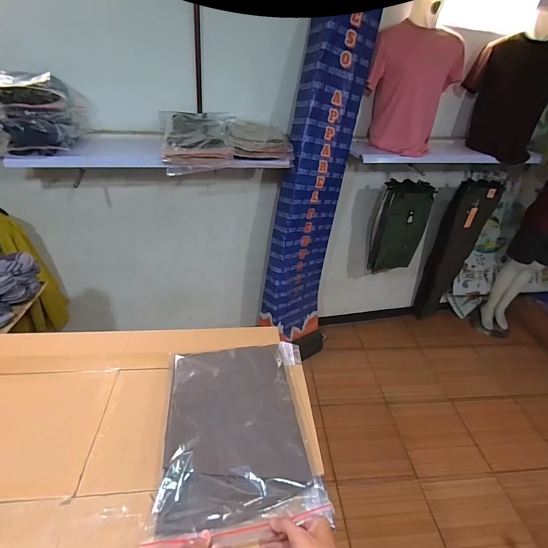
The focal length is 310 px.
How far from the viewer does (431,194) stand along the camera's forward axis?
67.75 inches

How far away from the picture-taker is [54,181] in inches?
59.33

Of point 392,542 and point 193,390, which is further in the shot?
point 392,542

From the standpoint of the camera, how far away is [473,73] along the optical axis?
1696 mm

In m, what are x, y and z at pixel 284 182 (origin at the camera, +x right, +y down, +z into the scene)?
(0.052, -0.443, 1.515)

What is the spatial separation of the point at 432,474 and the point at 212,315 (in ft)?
4.661

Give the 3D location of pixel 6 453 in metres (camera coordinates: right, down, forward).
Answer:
(-0.490, 0.329, 0.573)

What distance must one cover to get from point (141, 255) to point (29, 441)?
4.443 ft

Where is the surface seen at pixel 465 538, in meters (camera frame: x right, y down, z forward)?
(0.806, 1.112, 1.310)

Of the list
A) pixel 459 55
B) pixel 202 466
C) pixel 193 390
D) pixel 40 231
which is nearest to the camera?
pixel 202 466

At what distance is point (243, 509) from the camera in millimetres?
513

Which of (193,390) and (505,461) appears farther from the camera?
(505,461)

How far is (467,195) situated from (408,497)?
158.0 cm

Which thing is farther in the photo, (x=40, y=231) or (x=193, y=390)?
(x=40, y=231)

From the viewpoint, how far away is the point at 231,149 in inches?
52.40

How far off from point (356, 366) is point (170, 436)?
1584mm

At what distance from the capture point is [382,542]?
4.193ft

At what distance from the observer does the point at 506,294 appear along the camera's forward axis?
87.14 inches

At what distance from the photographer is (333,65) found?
54.54 inches

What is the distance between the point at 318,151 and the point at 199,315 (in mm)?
1177

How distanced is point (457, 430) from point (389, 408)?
35.8cm

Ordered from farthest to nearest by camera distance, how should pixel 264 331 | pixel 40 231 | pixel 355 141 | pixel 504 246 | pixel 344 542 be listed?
pixel 504 246 > pixel 355 141 > pixel 40 231 > pixel 344 542 > pixel 264 331

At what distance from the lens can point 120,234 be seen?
176.6cm
